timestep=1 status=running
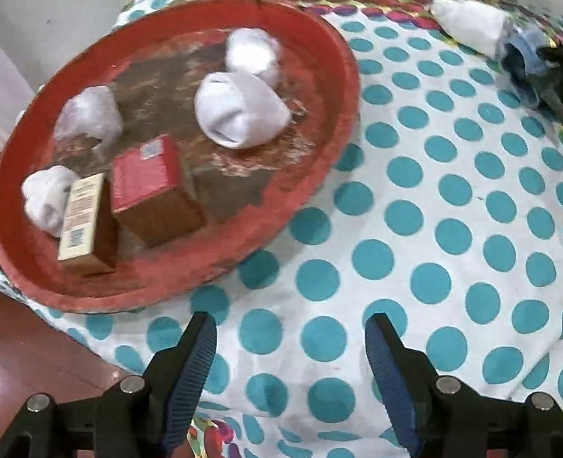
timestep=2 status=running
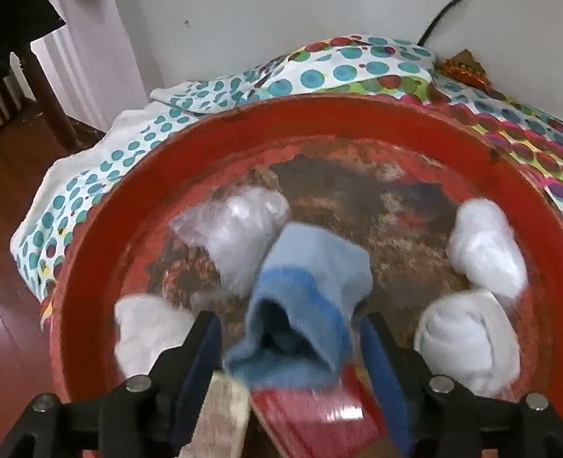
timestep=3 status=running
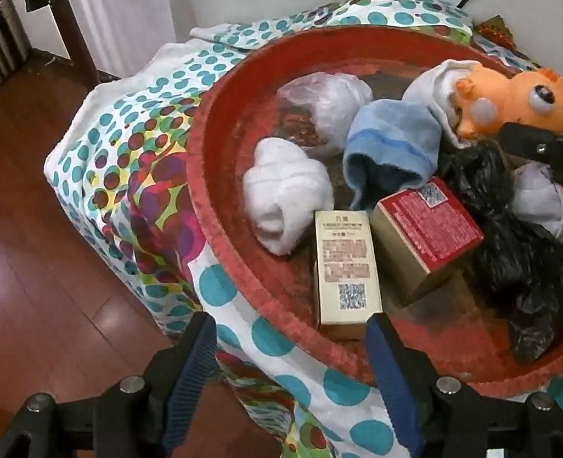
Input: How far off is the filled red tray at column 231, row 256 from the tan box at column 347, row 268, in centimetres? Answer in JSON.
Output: {"estimate_cm": 5.5}
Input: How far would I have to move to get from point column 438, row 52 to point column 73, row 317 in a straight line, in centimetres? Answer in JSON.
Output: {"estimate_cm": 98.4}
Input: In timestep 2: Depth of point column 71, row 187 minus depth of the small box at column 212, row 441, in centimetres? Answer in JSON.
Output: {"estimate_cm": 32.5}
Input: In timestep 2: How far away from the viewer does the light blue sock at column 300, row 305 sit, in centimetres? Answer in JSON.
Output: {"estimate_cm": 11.3}
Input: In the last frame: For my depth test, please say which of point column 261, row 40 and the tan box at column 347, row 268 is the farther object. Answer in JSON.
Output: {"estimate": "point column 261, row 40"}
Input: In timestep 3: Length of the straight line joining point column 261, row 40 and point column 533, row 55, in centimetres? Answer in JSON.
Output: {"estimate_cm": 45.9}
